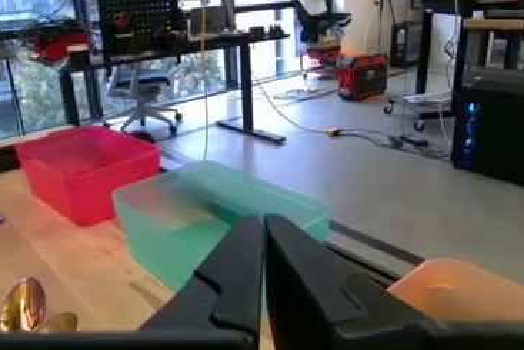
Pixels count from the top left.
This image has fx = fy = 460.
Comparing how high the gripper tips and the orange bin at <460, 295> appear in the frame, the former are higher.
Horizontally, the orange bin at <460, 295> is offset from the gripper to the right.
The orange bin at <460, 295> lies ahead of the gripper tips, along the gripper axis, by 0.161 m.
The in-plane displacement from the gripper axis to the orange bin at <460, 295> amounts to 0.151 m right and 0.140 m down.
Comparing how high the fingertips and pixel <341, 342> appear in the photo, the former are higher.
